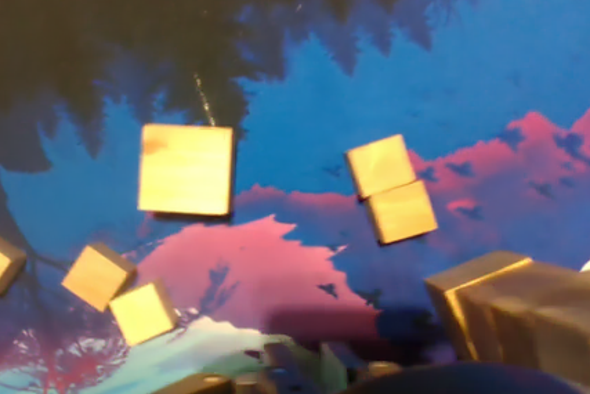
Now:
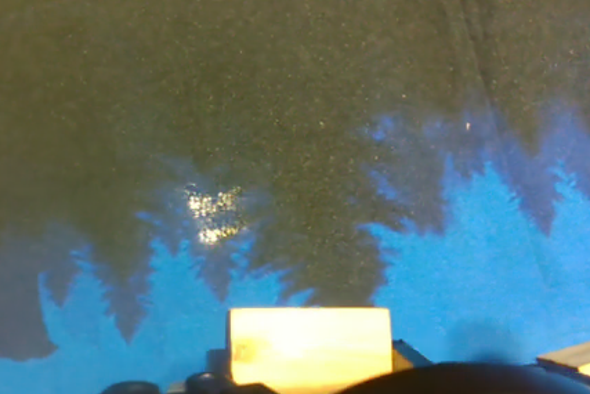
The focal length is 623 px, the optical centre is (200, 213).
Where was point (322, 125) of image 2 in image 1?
[206, 14]
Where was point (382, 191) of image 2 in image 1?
[244, 55]
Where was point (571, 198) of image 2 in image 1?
[367, 50]
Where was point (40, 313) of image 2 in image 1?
[40, 145]
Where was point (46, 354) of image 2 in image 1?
[47, 169]
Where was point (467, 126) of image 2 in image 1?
[299, 8]
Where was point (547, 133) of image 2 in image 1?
[352, 8]
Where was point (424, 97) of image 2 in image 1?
out of view
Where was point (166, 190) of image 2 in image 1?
[109, 64]
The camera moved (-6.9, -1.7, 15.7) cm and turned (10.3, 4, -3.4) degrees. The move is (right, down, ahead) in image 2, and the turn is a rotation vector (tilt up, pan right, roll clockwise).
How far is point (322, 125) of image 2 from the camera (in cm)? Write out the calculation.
Same point in image 1: (206, 14)
Lens distortion: small
Without the rotation = (206, 14) rotated by (-10.3, -4, 3.4) degrees = (171, 131)
Shift in x = 171 − 322 = -151 px
Pixels from centre = 171 − 200 = -29 px
Depth = (focal length × move right − pixels from centre × move ahead) / shift = (623 × (-6.9) − (-29) × 15.7) / (-151) = (-4298.7 − (-455.3)) / (-151) = -3843.4 / (-151) = 25.5 cm
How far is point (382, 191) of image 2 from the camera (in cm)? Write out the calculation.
Same point in image 1: (244, 55)
Lens distortion: small
Without the rotation = (244, 55) rotated by (-10.3, -4, 3.4) degrees = (205, 172)
Shift in x = 205 − 382 = -177 px
Pixels from centre = 205 − 200 = 5 px
Depth = (focal length × move right − pixels from centre × move ahead) / shift = (623 × (-6.9) − 5 × 15.7) / (-177) = (-4298.7 − 78.5) / (-177) = -4377.2 / (-177) = 24.7 cm
